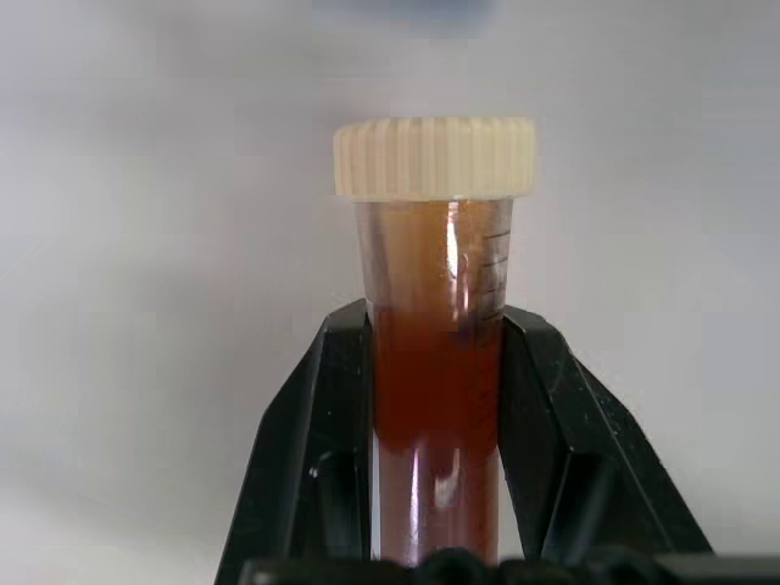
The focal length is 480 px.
The real-world length of the cream cap comes to approximately 3 cm.
From the image, the width of the cream cap is estimated at 1 cm.
